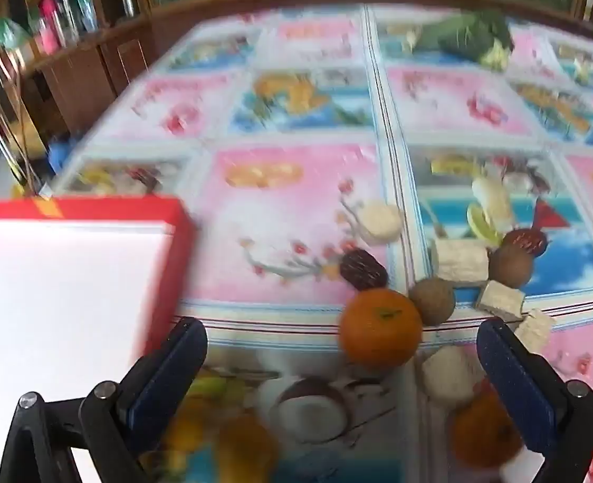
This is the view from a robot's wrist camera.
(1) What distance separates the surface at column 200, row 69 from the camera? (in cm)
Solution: roughly 35.7cm
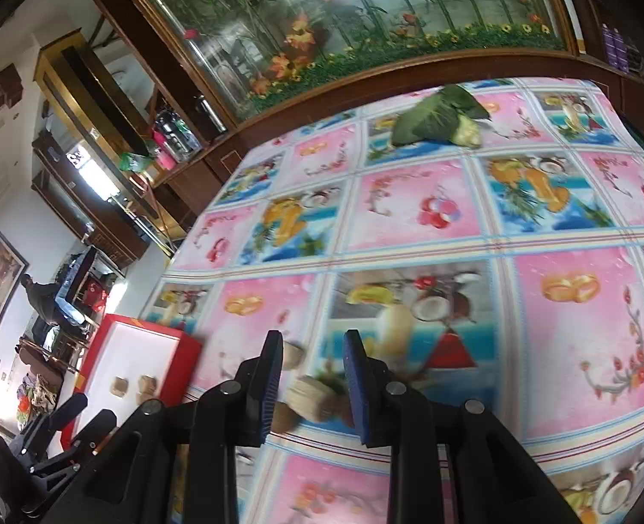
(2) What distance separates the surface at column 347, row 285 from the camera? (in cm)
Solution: roughly 21.4cm
